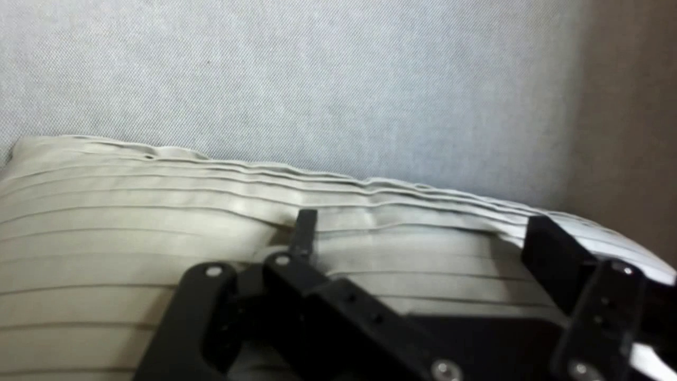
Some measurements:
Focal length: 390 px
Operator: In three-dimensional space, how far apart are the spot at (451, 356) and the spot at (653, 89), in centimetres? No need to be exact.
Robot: Roughly 29 cm in a straight line.
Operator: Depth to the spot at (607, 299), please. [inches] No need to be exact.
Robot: Approximately 4 in.
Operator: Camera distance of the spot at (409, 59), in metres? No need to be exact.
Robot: The depth is 0.26 m.
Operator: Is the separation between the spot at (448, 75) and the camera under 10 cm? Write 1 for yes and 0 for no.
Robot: 0
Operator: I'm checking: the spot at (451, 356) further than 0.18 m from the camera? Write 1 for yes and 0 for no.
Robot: 0
